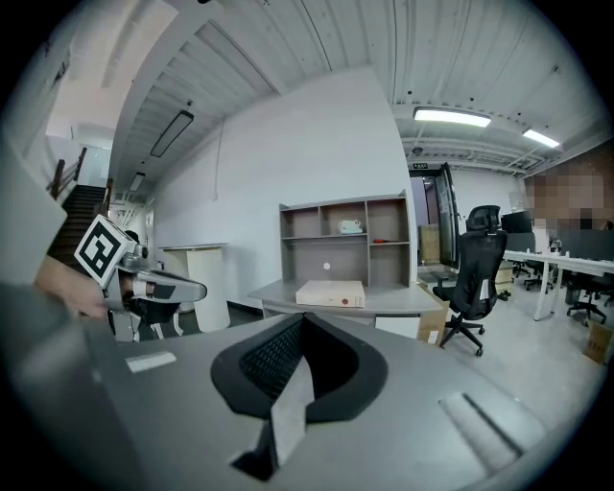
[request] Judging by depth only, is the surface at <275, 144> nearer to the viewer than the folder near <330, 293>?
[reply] No.
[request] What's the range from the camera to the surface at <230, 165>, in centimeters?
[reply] Roughly 146.5 centimeters from the viewpoint.
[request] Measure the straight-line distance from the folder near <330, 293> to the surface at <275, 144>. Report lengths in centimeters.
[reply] approx 139.3 centimeters
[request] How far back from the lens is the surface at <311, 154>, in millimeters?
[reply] I'd estimate 1097 millimeters.
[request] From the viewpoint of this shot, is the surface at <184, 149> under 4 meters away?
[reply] Yes.
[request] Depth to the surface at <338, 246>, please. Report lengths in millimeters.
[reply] It's roughly 1042 millimeters from the lens.
